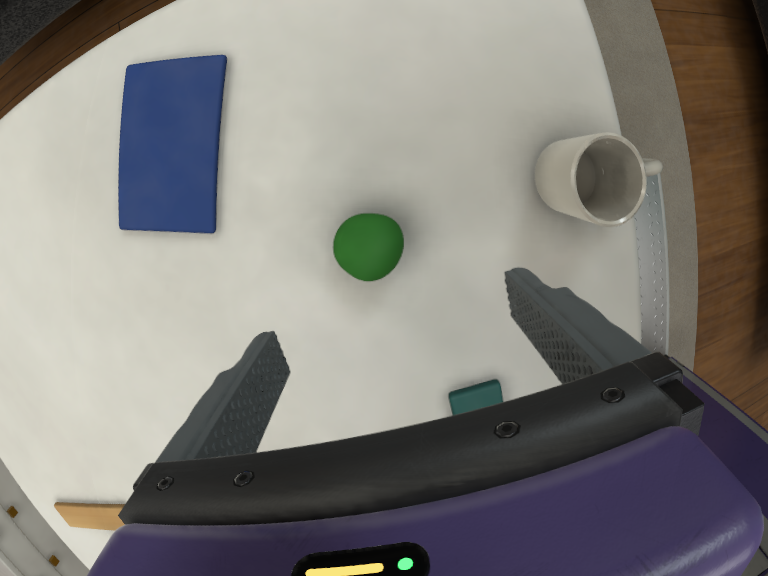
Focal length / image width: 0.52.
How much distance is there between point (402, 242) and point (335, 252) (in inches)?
1.93

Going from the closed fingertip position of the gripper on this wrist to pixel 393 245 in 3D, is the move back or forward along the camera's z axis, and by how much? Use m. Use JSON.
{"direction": "forward", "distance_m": 0.089}

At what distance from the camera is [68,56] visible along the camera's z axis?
88.3 cm

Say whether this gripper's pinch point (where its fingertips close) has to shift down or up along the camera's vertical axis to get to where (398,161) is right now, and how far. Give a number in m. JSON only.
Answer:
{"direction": "up", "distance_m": 0.116}

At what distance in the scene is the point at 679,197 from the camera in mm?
1056

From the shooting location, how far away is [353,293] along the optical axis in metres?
0.330

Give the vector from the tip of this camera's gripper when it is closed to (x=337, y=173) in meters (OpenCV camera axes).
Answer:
(-0.040, -0.107, 0.117)

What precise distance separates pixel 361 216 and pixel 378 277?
45mm

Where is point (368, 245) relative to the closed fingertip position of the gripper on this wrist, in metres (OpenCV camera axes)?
(-0.015, -0.046, 0.085)

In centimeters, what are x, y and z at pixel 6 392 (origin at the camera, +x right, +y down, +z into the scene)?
(-51.7, 14.3, 35.8)

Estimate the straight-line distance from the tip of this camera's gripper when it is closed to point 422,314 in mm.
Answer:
155

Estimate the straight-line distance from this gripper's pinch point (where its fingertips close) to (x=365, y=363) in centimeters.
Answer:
17.2

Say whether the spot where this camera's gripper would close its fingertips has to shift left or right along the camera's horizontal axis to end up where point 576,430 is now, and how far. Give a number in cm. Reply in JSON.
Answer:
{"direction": "right", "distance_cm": 2.8}

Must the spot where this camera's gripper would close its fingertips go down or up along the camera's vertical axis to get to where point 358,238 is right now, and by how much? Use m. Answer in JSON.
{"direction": "up", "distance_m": 0.051}

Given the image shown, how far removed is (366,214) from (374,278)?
0.153ft

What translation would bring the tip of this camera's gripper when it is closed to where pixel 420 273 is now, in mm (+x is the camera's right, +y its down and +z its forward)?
(26, -29, 142)

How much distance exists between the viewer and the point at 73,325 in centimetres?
33.3

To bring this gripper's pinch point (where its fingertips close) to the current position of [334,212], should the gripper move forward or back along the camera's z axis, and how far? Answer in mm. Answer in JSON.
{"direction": "forward", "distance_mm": 126}

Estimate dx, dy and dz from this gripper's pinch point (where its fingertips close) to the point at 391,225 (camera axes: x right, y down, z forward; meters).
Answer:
(0.001, -0.061, 0.091)

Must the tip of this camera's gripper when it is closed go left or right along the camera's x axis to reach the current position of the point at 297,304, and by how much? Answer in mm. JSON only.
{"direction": "left", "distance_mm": 77}
